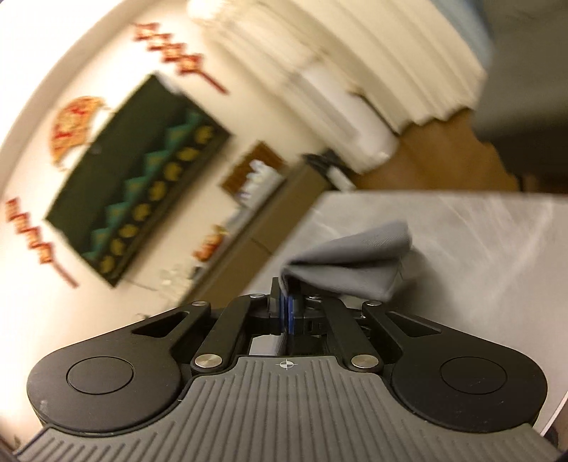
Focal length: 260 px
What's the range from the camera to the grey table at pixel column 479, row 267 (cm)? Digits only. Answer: 21.3
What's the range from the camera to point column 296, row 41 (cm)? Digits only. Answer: 139.9
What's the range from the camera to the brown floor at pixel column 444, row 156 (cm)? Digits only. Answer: 117.7
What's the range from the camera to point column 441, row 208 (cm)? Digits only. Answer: 31.2
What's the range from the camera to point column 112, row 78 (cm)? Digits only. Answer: 145.5
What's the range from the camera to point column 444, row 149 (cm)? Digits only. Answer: 120.8
